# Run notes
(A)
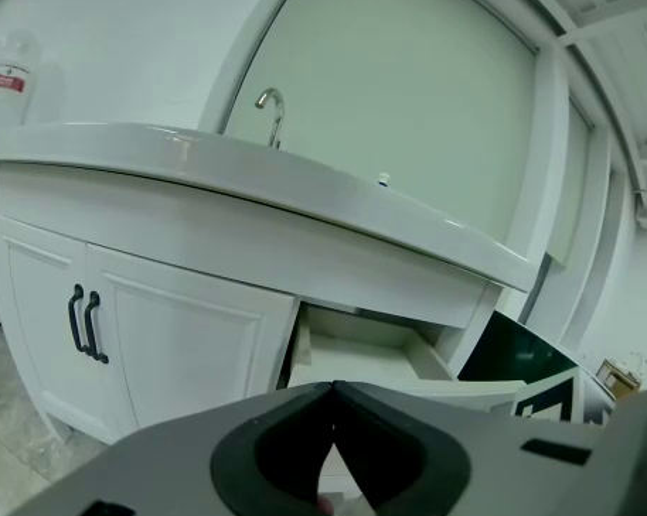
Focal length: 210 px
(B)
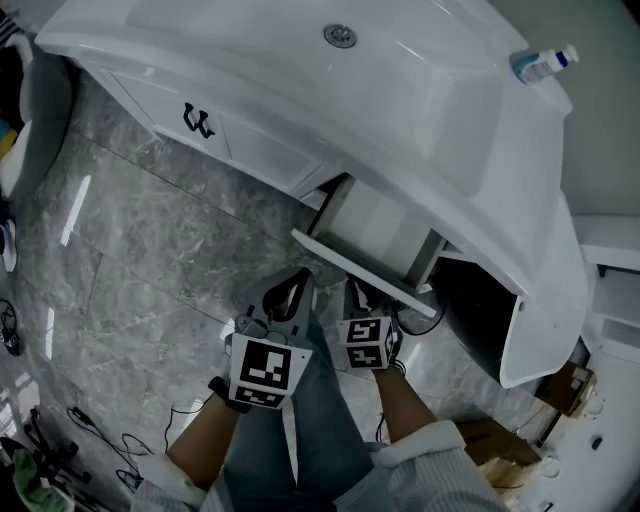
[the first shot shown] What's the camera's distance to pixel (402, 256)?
25.4 cm
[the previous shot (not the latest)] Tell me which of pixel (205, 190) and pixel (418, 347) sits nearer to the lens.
pixel (205, 190)
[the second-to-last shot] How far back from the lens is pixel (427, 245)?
21.6 cm
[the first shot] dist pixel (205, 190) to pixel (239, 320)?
15.2 cm
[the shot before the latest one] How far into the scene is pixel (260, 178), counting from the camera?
18.0 cm
